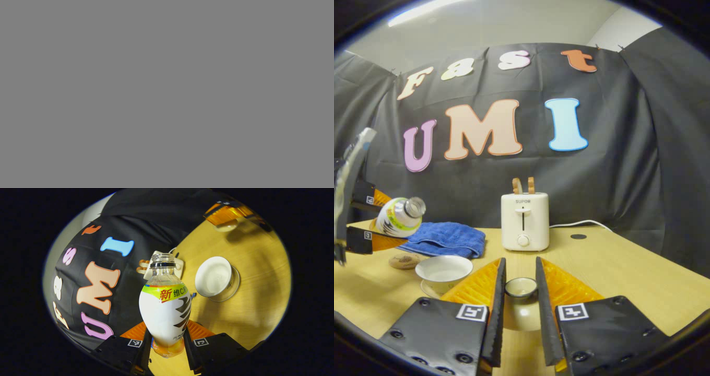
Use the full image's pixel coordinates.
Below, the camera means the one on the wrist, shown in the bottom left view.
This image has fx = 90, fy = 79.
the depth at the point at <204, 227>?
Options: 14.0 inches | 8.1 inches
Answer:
14.0 inches
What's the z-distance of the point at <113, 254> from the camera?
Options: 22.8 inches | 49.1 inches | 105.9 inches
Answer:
22.8 inches
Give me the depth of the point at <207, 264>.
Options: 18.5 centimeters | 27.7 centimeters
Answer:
18.5 centimeters
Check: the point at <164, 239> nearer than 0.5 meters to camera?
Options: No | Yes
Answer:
No
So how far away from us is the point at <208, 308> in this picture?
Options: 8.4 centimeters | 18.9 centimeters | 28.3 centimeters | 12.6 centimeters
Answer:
18.9 centimeters
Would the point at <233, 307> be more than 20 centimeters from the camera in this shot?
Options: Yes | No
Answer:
No
